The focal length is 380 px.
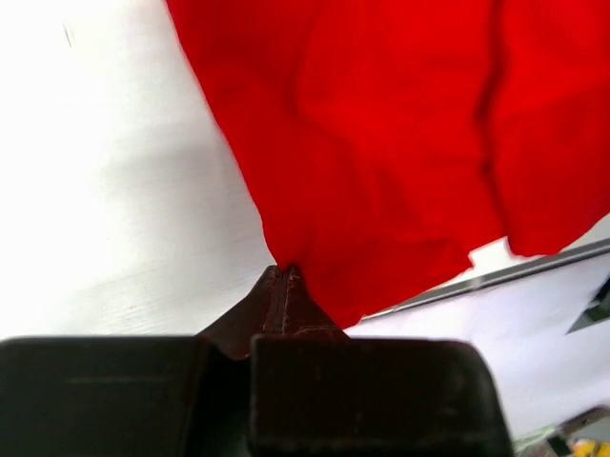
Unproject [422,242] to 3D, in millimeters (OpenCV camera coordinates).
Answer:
(69, 6, 208)

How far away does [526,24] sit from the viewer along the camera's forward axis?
0.514 feet

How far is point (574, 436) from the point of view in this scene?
0.589 m

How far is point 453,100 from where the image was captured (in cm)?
17.2

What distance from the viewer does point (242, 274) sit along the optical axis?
0.216m

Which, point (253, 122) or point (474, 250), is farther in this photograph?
point (474, 250)

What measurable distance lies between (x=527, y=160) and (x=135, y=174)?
20.0 cm

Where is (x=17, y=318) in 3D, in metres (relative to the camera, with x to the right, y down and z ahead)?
(-0.150, 0.046, 0.198)

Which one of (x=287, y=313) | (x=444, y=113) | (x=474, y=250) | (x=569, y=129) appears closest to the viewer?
(x=287, y=313)

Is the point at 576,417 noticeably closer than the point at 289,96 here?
No

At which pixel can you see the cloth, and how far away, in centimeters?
(381, 143), 17.5 centimeters

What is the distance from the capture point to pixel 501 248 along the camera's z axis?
0.258 metres

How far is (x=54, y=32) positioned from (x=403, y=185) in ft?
0.515

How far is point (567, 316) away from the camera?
344 millimetres

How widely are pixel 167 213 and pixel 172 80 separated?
0.063m

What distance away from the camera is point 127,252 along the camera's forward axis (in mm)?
188

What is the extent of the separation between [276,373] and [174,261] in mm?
177

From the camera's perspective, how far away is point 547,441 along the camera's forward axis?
0.604m
